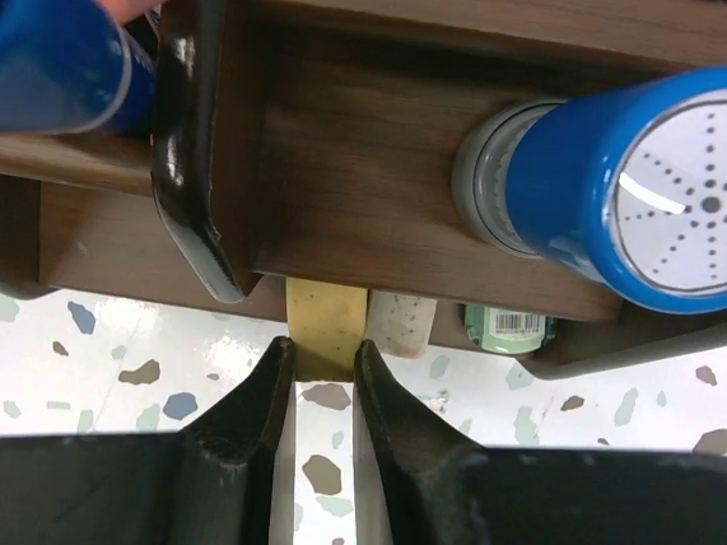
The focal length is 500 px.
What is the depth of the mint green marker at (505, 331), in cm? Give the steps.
Actual size ≈ 2.5 cm
Edges: (464, 325), (546, 338)
Size in the image = √((546 - 464)² + (338 - 325)²) = 83 px
Distance = focal length · actual size / size in the image = 500 · 2.5 / 83 = 15.1 cm
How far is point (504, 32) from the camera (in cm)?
7.2
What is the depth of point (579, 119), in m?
0.06
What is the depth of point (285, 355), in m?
0.12
